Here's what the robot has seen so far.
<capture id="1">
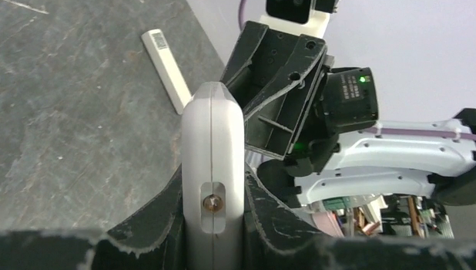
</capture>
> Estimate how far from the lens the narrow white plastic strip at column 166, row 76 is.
55.3 centimeters
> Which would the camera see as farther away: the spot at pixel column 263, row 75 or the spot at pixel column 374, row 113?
the spot at pixel column 374, row 113
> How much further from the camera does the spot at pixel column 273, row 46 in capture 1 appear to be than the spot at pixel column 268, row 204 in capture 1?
18.4 centimeters
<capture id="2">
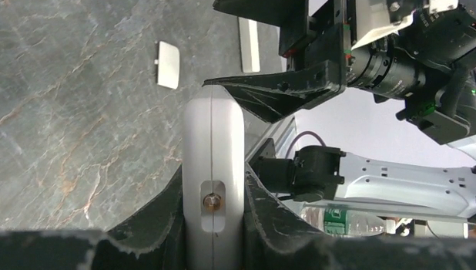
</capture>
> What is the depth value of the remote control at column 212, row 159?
8.5 centimeters
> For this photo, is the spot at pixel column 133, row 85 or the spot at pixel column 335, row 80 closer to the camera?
the spot at pixel column 335, row 80
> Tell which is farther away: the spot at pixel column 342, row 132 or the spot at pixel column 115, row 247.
the spot at pixel column 342, row 132
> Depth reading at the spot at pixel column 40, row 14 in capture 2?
23.3 centimeters
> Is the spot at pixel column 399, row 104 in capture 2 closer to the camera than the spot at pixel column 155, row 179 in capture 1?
no
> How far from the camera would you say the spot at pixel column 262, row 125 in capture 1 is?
25.2 centimeters
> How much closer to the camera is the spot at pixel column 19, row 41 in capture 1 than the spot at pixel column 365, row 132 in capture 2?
46.7 centimeters
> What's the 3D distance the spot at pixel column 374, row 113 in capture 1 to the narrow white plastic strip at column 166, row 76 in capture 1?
34.5 centimeters
